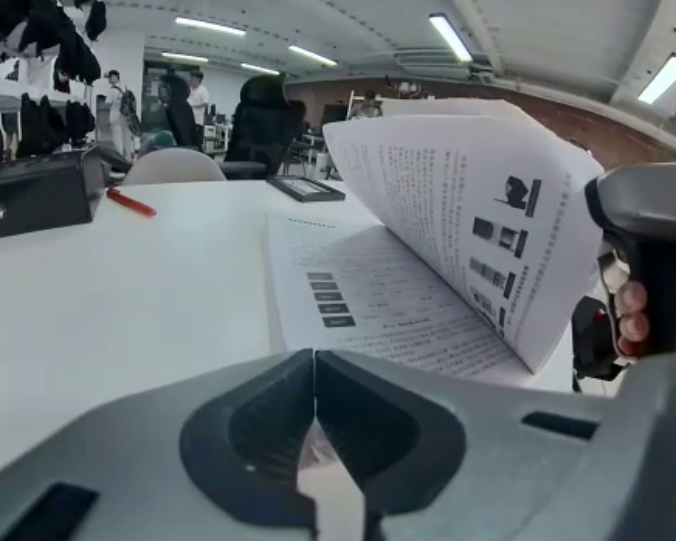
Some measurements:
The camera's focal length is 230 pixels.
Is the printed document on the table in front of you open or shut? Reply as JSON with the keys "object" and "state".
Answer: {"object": "printed document", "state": "open"}
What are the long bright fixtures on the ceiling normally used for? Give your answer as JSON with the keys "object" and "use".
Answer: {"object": "ceiling lights", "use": "lighting the room"}
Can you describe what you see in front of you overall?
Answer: A white table in an indoor workspace holds printed pages with text and small pictures, a red pen-like object, a black box and a dark flat framed item. Another gripper device with a person's fingers on it is at the right, beside the raised pages. Behind the table are chairs, a few people, and ceiling lights.
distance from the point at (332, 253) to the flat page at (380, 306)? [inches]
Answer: About 3.1 in
